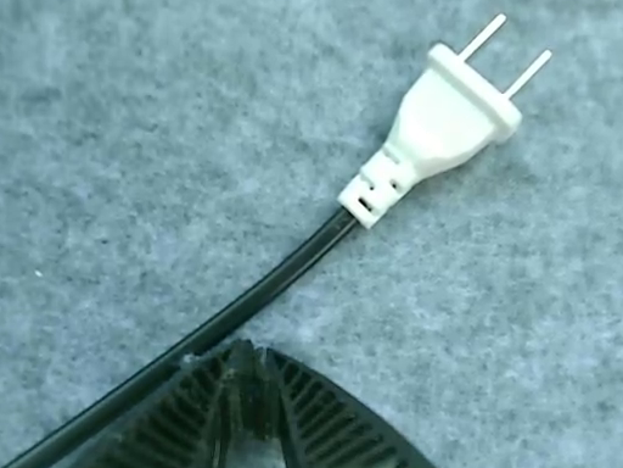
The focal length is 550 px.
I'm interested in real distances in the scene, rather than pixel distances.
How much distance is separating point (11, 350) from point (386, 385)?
8.5cm

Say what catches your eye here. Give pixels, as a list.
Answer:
- black cord [262, 294]

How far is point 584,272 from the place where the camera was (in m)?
0.13

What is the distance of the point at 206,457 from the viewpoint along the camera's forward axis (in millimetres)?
89

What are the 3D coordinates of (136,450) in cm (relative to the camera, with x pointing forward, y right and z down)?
(8.8, -2.8, 3.5)

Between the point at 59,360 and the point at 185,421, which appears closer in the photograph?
the point at 185,421

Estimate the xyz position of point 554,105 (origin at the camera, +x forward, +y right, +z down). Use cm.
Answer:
(13.5, 5.9, -3.1)

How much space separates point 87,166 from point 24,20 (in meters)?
0.04

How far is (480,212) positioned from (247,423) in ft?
0.24

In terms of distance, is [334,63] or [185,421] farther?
[334,63]

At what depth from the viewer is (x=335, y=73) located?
0.13 m

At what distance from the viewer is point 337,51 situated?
0.13 metres

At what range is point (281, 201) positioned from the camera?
12.9cm

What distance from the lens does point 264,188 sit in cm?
12.9

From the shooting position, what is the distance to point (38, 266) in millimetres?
125

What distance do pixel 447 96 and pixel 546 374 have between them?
0.222ft

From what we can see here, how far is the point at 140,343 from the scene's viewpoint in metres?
0.12
